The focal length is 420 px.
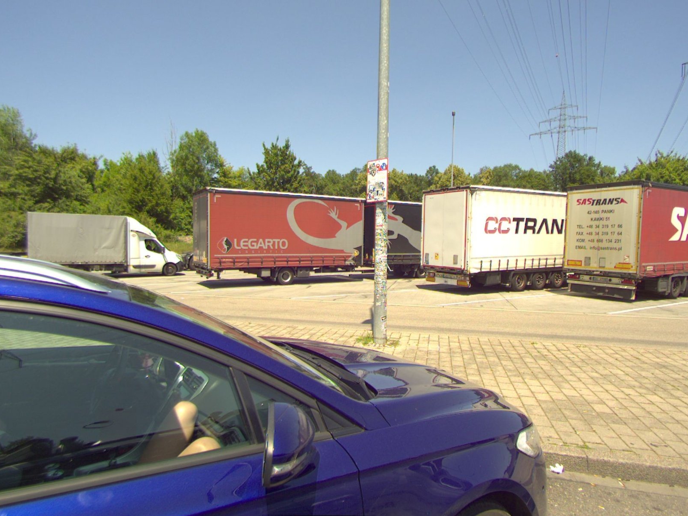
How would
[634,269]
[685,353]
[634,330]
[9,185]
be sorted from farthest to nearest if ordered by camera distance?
1. [9,185]
2. [634,269]
3. [634,330]
4. [685,353]

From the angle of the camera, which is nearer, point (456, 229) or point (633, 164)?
point (456, 229)

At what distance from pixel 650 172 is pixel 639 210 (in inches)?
1147

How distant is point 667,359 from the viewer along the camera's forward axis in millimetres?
5919

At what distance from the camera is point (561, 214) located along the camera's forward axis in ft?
54.1

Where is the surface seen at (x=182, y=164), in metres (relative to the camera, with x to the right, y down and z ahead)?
(-15.95, -8.88, 41.12)

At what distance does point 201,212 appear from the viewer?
669 inches

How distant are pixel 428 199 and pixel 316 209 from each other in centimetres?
520

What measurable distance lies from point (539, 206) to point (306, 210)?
10049 mm

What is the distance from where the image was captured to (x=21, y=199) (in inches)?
1352

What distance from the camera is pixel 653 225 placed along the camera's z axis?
50.5 ft

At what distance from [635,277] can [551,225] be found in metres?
3.66

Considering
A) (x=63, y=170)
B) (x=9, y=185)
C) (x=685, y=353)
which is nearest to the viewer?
(x=685, y=353)

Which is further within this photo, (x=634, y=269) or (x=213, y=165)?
(x=213, y=165)

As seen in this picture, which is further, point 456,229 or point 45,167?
point 45,167

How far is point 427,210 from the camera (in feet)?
58.0

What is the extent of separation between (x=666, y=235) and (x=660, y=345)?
11831 mm

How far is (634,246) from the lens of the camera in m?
14.7

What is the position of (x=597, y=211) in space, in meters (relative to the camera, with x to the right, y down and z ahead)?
(9.08, -1.59, 15.63)

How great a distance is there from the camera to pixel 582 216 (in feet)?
52.9

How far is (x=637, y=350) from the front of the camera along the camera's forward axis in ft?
21.0

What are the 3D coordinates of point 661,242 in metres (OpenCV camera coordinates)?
(11.36, -0.53, 15.74)

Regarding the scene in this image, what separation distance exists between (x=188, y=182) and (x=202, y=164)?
2285mm
